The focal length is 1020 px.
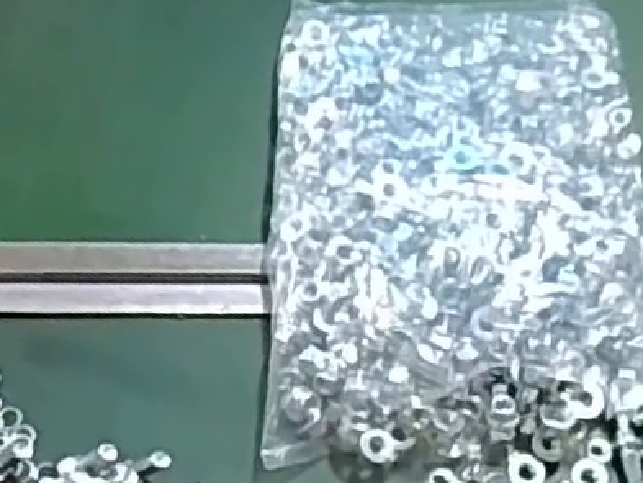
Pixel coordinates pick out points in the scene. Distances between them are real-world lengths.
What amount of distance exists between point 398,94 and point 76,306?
201 mm

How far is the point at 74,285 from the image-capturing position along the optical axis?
0.519 meters

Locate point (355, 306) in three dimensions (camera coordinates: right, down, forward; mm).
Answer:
(16, 31, 479)

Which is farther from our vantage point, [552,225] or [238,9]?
[238,9]

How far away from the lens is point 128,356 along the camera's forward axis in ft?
1.683

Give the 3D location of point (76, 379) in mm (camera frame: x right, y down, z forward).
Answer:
(-122, 69, 508)

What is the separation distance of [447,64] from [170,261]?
7.20 inches

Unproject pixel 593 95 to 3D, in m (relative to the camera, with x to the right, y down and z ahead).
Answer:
(0.146, -0.078, 0.555)

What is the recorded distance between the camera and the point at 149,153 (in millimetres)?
582

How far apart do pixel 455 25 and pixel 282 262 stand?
18.1cm

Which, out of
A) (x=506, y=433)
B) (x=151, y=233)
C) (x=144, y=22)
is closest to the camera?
(x=506, y=433)

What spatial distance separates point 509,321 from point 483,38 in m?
0.183

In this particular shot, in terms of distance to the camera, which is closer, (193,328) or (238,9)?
(193,328)

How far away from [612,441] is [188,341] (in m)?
0.211

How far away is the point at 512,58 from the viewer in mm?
565

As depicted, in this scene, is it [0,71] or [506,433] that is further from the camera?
[0,71]

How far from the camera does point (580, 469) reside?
47.1cm

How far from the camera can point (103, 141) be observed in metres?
0.587

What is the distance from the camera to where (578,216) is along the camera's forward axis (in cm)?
48.9

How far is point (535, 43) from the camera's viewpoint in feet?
1.879

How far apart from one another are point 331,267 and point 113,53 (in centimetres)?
21.4

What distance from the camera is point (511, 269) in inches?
18.57

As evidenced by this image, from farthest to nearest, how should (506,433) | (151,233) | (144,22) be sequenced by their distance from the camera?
(144,22)
(151,233)
(506,433)
